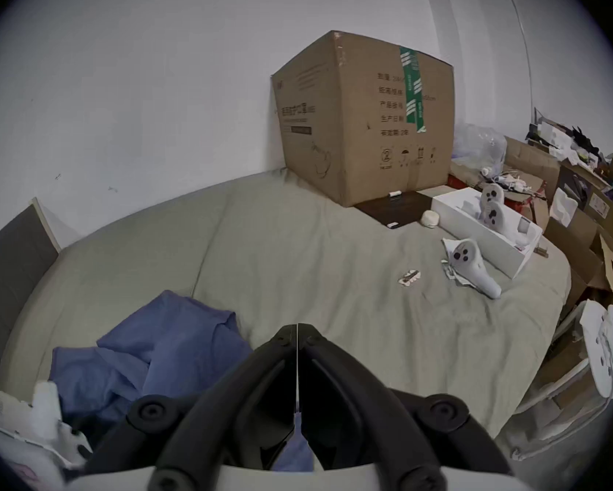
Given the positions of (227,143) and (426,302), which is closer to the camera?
(426,302)

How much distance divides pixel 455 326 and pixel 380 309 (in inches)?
4.97

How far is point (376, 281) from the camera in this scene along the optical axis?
0.349 m

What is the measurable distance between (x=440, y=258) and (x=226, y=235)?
512 mm

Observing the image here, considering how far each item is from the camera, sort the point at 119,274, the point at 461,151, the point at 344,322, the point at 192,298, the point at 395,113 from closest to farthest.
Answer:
the point at 344,322 < the point at 192,298 < the point at 119,274 < the point at 395,113 < the point at 461,151

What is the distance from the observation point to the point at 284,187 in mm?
782

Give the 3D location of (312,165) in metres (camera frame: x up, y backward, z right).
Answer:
(0.295, -0.735, 0.024)

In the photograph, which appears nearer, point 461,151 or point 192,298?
point 192,298

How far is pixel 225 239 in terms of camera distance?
19.76 inches

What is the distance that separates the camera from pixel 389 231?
18.54 inches

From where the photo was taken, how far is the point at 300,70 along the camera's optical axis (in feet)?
1.790

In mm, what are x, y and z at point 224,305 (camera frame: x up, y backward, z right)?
(-104, -332, -141)

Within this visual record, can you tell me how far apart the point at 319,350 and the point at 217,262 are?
1.321 ft

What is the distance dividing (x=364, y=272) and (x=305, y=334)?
29.6cm

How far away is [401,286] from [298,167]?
0.712 m

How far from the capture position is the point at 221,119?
32.14 inches

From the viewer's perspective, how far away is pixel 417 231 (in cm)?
46.1

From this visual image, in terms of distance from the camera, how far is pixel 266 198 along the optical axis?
27.70 inches

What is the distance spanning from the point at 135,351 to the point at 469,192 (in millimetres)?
873

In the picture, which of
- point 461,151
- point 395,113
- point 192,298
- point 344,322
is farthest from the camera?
point 461,151

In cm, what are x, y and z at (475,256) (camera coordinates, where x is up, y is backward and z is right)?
(-2.1, -30.7, 31.5)

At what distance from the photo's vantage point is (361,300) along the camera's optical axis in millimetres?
320

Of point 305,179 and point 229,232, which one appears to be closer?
point 229,232
